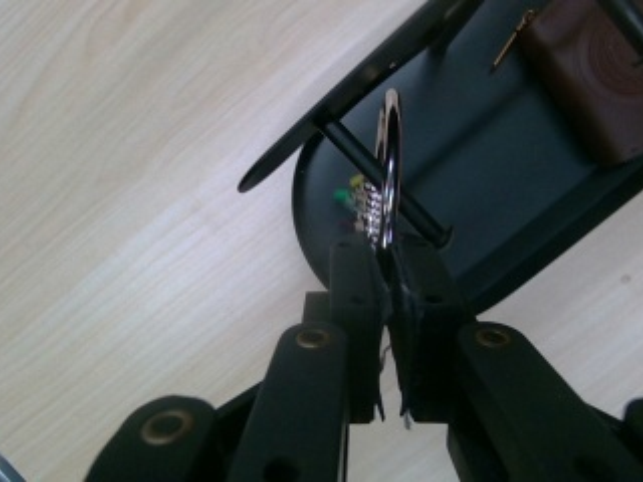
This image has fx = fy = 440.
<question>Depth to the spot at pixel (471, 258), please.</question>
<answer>~0.279m.</answer>
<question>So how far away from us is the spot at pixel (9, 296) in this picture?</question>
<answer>~0.298m.</answer>
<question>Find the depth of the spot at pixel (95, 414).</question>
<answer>~0.303m.</answer>
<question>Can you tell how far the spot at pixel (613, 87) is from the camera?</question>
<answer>~0.238m.</answer>
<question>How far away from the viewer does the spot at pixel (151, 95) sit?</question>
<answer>~0.282m.</answer>
